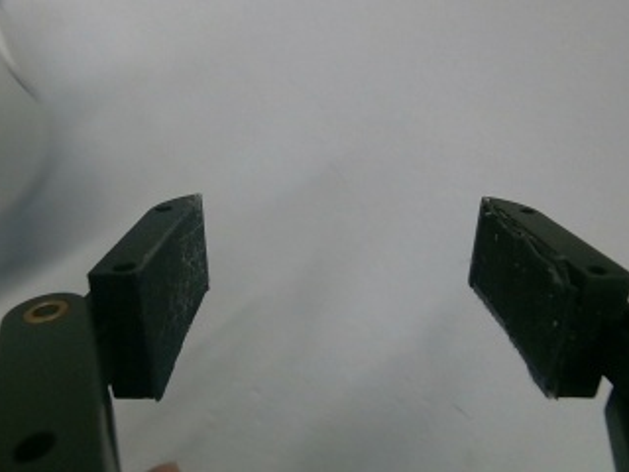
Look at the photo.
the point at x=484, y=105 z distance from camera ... 20.7 centimeters
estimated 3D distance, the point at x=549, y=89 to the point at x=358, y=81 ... 9.9 centimeters
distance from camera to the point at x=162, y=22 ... 19.7 centimeters
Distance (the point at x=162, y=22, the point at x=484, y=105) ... 15.8 centimeters
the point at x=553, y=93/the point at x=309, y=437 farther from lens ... the point at x=553, y=93
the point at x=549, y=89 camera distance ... 21.5 centimeters
